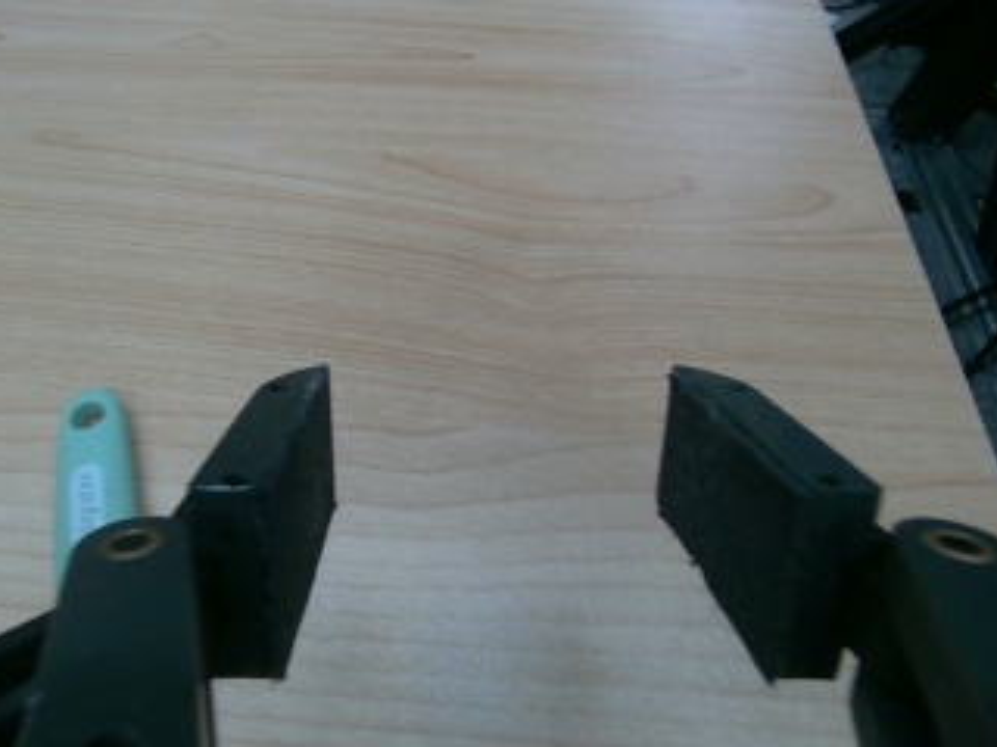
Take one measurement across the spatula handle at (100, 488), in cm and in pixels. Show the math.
True size: about 1.6 cm
Edges: (57, 488), (135, 488)
Size in pixels = 135 - 57 = 78 px
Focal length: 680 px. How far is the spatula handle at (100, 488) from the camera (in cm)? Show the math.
Depth = focal length * true size / size in pixels = 680 * 1.6 / 78 = 13.9 cm
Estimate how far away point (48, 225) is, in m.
0.200
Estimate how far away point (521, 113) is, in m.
0.229
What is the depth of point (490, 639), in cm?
13.9
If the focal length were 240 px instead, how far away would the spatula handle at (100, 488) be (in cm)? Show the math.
Depth = focal length * true size / size in pixels = 240 * 1.6 / 78 = 4.9 cm
